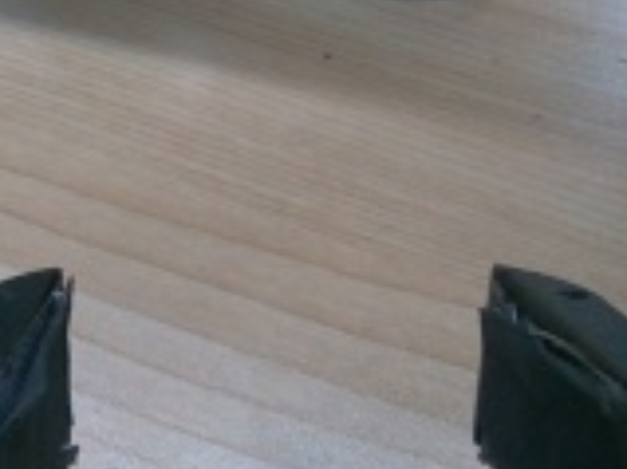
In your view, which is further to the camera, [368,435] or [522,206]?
[522,206]

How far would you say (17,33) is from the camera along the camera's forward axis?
20.8 centimetres

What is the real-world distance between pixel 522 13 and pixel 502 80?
0.022m

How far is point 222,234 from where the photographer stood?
0.550 feet

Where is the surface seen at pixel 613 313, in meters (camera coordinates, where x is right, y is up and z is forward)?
(0.030, -0.008, 0.090)

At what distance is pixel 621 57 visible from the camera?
19.4 centimetres

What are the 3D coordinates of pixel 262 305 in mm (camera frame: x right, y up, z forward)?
(-10, -13, 158)

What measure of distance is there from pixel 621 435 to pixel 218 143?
0.123m

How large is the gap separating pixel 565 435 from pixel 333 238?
0.087 m

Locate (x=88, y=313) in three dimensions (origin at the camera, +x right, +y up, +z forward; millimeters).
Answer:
(-42, -15, 157)

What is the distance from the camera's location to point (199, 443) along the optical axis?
5.55 inches

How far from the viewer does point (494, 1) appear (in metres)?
0.206

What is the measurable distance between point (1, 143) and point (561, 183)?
11.8cm

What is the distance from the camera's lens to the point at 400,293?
159 millimetres

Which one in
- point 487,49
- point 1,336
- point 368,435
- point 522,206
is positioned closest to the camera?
point 1,336

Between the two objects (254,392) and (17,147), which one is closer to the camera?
(254,392)

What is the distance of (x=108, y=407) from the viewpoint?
0.477 ft

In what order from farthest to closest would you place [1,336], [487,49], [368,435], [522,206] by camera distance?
[487,49]
[522,206]
[368,435]
[1,336]

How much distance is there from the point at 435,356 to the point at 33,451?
88mm

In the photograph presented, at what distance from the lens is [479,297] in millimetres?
157

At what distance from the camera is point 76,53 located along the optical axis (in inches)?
7.96
